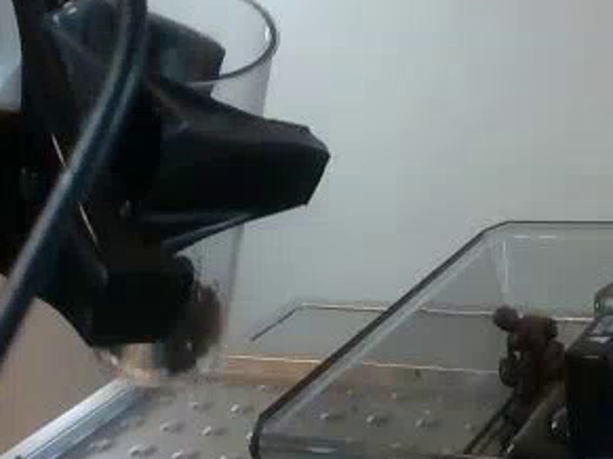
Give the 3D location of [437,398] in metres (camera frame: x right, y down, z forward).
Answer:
(0.037, 0.049, 0.365)

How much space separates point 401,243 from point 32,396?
531 millimetres

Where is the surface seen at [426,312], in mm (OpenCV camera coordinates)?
(35, 24, 373)

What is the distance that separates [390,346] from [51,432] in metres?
0.152

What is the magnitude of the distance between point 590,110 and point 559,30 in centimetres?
7.6

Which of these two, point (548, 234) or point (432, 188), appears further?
point (432, 188)

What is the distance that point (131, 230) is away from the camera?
0.277m

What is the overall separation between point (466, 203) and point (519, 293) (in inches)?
31.89

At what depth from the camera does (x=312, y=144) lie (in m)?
0.342

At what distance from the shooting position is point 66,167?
0.272 m

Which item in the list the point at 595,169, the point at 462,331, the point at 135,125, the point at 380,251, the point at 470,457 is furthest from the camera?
the point at 380,251

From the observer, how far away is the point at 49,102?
285 millimetres

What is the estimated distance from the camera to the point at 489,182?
1.203 meters

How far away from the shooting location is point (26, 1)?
0.960 feet

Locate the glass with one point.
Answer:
(226, 38)

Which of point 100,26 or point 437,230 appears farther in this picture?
point 437,230

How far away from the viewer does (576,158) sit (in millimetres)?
1154

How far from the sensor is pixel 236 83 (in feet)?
1.133
